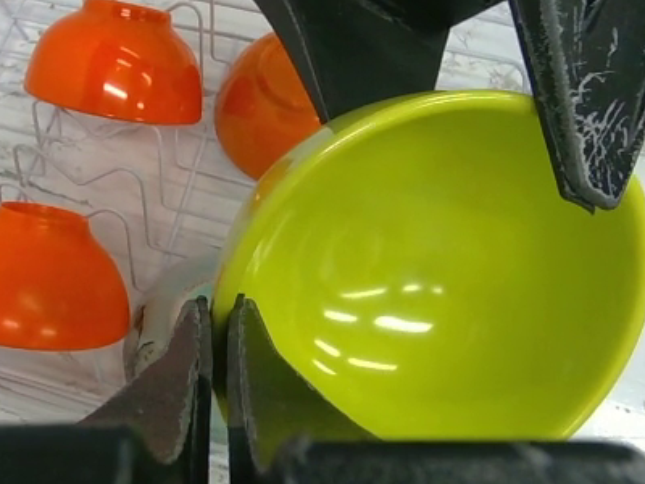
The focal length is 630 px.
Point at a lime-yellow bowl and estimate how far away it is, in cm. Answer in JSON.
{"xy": [416, 263], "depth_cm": 19.2}
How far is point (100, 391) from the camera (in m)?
0.400
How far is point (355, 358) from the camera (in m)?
0.193
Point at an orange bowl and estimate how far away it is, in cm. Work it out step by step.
Pixel: (115, 62)
Edge pixels: (37, 44), (200, 76)
Apparent size = sqrt((200 - 37)^2 + (76 - 44)^2) = 166 px
Real size ≈ 9.6 cm
Distance from the camera = focal length * real size / apparent size = 630 * 9.6 / 166 = 36.4 cm
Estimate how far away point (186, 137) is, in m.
0.459
